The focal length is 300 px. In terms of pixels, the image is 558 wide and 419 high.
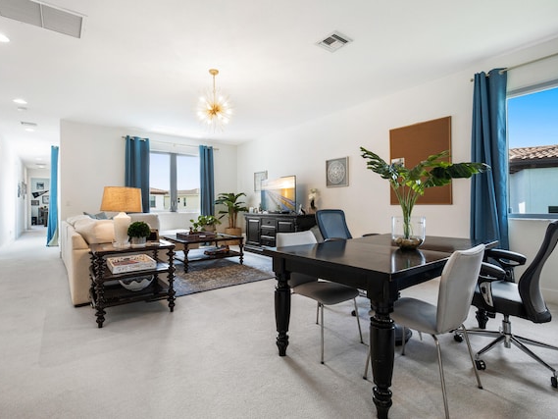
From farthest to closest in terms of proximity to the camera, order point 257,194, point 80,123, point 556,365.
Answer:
point 257,194
point 80,123
point 556,365

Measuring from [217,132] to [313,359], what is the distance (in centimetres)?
597

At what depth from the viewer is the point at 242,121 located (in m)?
6.02

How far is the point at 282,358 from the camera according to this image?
202cm

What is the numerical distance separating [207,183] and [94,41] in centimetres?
462

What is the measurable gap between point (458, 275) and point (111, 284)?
3201 millimetres

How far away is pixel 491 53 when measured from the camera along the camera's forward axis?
11.1ft

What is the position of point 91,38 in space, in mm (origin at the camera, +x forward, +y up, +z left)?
(3062, 1742, 1910)

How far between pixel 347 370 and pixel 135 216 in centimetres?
412

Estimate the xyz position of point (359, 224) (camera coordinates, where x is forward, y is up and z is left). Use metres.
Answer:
(5.02, -0.25, -1.37)

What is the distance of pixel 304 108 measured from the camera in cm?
528

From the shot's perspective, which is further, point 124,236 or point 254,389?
point 124,236

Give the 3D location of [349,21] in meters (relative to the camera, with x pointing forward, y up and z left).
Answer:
(2.78, 1.78, -0.67)

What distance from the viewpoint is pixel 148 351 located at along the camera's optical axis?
214cm

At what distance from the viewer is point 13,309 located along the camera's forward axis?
119 inches

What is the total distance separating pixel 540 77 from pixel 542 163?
3.05 feet

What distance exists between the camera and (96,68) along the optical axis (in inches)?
147

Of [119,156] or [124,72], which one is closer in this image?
[124,72]

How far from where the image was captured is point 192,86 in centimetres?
429

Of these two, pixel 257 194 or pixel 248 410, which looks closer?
pixel 248 410

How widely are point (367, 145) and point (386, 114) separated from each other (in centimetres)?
57

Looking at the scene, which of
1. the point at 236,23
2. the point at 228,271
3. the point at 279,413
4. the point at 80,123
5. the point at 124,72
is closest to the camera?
the point at 279,413

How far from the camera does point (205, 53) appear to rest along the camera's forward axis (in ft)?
11.0
